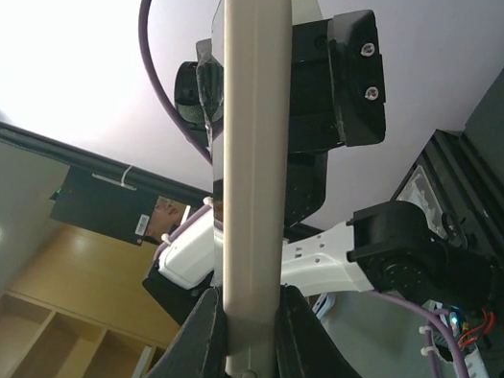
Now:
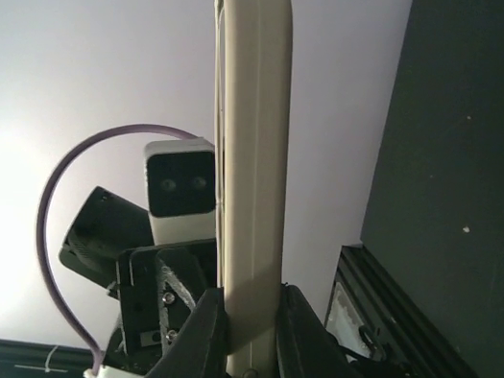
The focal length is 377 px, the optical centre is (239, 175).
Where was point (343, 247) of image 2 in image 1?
[437, 130]
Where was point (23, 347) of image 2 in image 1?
[102, 161]
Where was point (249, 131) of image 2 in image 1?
moved
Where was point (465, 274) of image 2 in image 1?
out of view
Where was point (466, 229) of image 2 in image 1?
out of view
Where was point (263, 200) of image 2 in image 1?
moved
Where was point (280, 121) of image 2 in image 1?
moved
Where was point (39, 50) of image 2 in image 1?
out of view
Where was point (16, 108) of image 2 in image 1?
out of view
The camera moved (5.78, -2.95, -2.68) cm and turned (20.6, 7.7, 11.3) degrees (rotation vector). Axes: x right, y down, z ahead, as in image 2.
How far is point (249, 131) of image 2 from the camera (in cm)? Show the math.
Match in image 1: it moved, so can't triangulate
Depth by eye ≈ 6.7 cm
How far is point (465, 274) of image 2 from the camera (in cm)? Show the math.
Match in image 1: out of view, so can't triangulate
Depth by eye ≈ 35.3 cm
